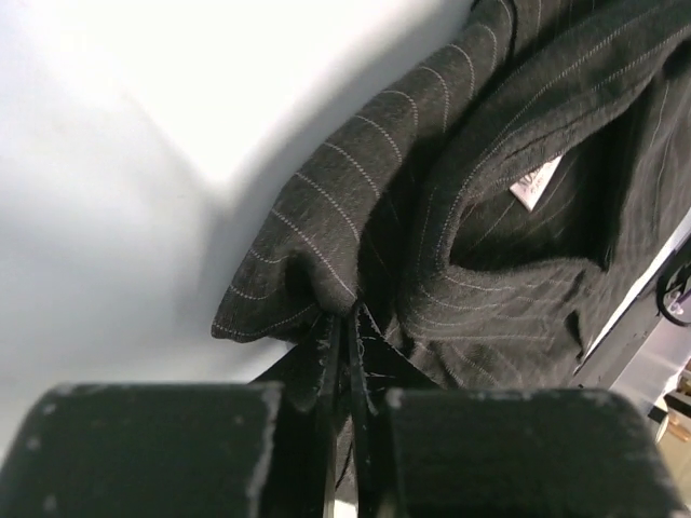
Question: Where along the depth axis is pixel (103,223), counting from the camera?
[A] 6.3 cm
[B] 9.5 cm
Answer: B

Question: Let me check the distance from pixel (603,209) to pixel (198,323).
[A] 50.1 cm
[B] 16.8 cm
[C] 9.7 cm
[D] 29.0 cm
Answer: B

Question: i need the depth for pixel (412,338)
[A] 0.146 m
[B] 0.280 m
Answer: A

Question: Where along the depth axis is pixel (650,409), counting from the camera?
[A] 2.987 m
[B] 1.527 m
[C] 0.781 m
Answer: C

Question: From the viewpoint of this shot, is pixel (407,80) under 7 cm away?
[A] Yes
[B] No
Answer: B

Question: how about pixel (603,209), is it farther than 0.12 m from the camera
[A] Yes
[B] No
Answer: A

